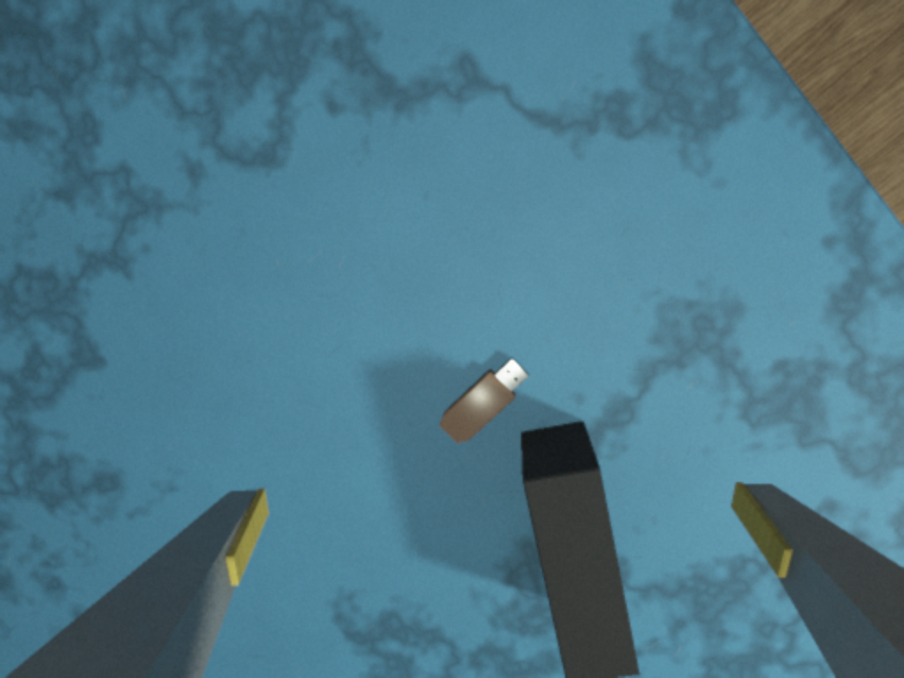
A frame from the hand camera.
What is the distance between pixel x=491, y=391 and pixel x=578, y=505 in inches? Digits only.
2.9
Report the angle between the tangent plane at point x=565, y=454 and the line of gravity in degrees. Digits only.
0
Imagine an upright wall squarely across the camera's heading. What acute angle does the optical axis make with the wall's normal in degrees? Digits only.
77
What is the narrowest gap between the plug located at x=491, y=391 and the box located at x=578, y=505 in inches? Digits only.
0.6
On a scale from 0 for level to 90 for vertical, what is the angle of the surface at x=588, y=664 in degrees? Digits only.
0
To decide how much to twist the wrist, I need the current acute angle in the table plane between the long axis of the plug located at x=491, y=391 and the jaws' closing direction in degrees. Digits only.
44
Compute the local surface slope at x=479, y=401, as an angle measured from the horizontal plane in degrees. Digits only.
0
